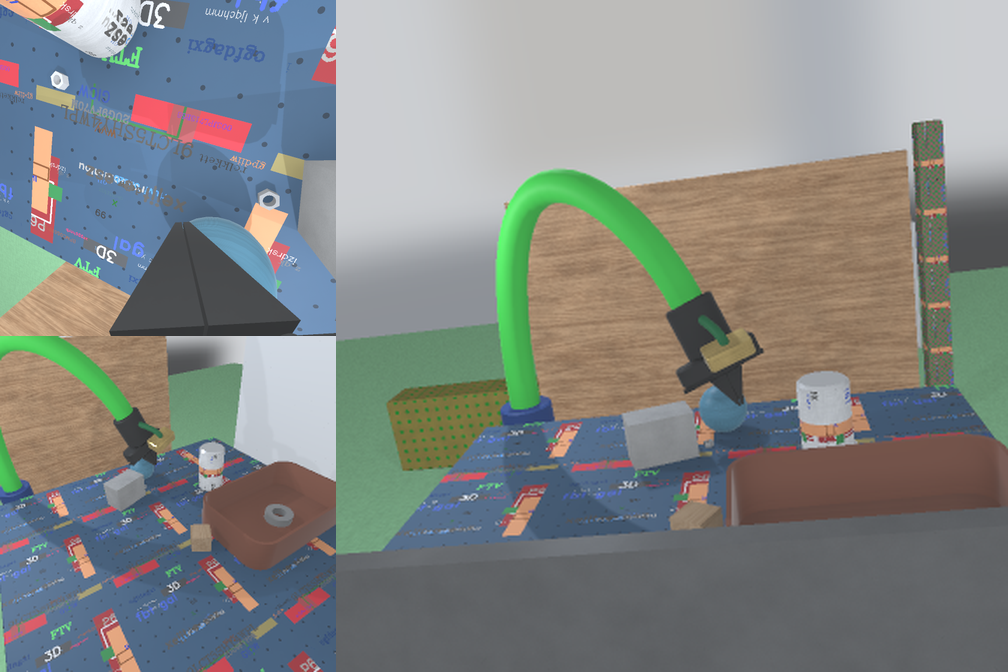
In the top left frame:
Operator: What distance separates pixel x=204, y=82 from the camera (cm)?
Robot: I'd estimate 12.8 cm.
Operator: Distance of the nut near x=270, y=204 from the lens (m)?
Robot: 0.129 m or so.
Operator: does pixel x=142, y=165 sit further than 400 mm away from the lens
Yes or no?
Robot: no
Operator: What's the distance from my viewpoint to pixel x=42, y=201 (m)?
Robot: 0.203 m or so.
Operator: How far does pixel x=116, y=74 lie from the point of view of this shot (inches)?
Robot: The camera is 5.7 in from pixel x=116, y=74.
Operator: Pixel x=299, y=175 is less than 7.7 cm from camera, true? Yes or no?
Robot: no
